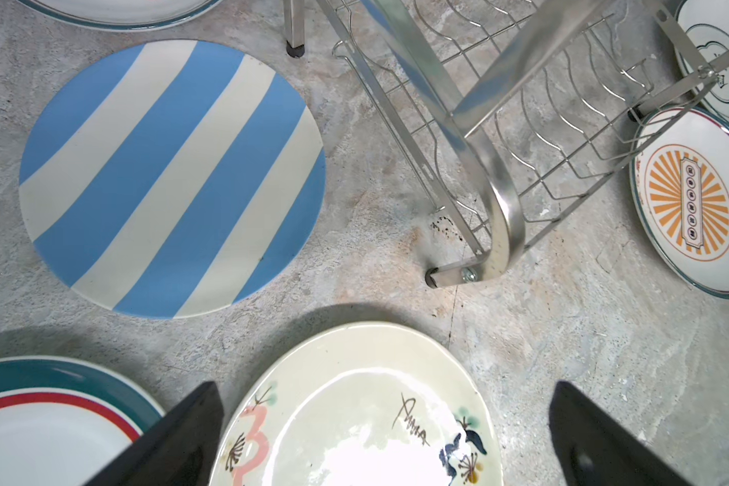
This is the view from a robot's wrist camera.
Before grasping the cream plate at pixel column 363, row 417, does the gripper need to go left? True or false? true
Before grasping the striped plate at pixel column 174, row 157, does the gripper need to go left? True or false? true
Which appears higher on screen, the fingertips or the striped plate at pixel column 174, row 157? the striped plate at pixel column 174, row 157
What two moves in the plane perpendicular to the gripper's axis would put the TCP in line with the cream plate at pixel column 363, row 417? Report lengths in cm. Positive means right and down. (-1.4, 15.7)
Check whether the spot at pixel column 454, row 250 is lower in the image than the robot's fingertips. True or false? false
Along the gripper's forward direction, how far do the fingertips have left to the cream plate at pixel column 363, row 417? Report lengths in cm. 9.7
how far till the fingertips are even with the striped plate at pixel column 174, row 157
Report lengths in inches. 7.4
